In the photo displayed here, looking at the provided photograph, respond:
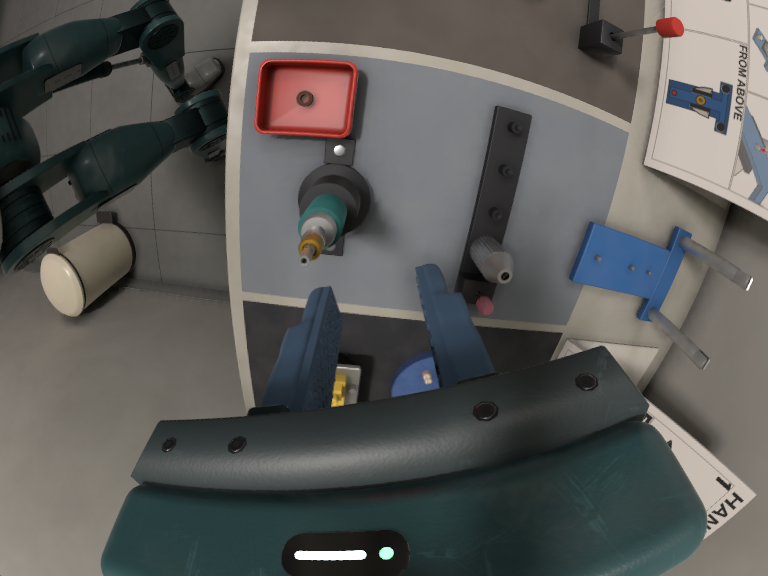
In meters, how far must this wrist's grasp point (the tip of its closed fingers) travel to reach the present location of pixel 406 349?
0.207

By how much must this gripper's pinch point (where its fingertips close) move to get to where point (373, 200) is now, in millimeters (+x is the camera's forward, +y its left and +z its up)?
(123, 6, 76)

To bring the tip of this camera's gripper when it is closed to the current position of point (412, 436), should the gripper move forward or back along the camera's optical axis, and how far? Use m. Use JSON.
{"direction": "back", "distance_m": 0.097}

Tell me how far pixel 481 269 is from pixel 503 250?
0.077 feet

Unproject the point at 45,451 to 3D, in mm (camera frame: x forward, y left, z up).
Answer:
(445, 817, -394)

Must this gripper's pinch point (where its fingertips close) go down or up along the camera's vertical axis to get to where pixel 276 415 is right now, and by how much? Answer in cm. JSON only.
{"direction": "down", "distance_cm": 2.4}

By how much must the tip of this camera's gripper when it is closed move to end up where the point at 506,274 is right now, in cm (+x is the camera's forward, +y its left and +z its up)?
(10.8, -10.2, 1.4)

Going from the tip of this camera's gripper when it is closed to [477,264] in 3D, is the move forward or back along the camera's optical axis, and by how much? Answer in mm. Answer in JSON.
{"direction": "forward", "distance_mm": 117}

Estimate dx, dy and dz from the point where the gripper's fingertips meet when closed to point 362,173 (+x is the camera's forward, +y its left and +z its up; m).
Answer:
(0.112, 0.015, 0.097)

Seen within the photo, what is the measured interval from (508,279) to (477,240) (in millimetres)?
53

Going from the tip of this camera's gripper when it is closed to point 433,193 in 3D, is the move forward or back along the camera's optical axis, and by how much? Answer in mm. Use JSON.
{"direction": "forward", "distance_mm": 121}

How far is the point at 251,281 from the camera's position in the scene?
30.7cm

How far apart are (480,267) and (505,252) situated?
24 mm

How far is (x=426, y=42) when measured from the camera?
8.43 inches

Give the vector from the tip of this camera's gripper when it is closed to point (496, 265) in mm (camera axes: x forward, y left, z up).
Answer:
(92, -88, 20)

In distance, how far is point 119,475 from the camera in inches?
19.40

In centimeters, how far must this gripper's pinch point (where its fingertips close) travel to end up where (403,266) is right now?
15.5

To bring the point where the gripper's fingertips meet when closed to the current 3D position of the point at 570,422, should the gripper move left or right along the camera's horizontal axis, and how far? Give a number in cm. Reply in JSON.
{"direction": "right", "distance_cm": 3.5}

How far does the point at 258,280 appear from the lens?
1.005 feet

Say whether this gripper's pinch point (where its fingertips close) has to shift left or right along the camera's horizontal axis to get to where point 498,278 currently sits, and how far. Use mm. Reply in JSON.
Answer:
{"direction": "right", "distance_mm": 89}
